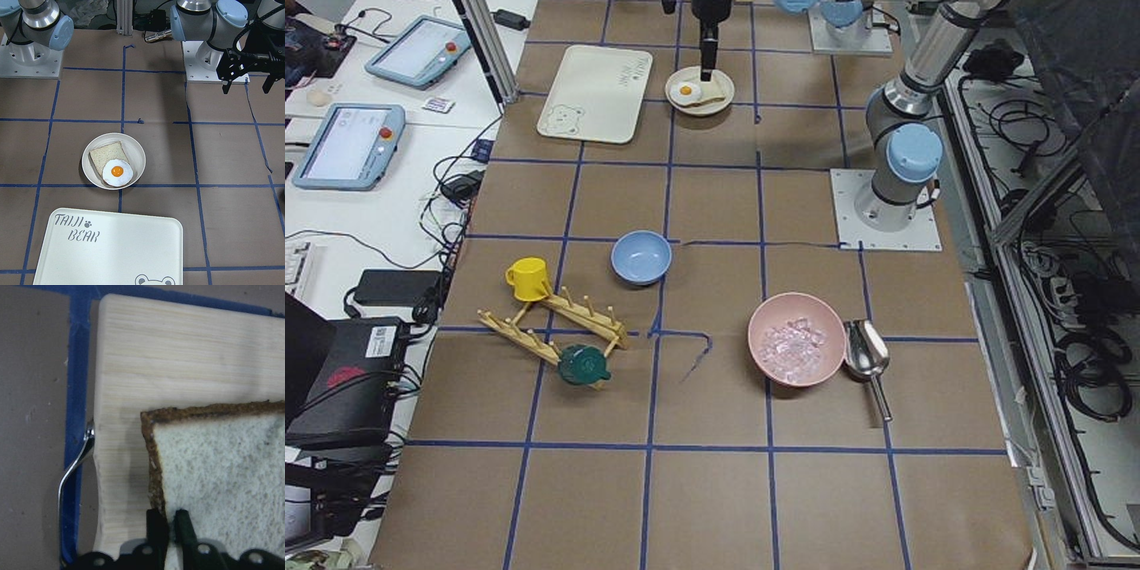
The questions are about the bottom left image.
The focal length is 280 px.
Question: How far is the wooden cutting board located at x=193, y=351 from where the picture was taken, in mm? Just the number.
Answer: 137

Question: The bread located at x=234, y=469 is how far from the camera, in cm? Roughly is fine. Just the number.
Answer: 16

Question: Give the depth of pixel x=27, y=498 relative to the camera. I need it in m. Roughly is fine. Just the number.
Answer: 0.16

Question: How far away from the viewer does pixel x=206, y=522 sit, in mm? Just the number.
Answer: 161

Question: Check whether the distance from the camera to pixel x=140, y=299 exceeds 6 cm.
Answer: Yes

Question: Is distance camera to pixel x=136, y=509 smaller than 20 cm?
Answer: Yes

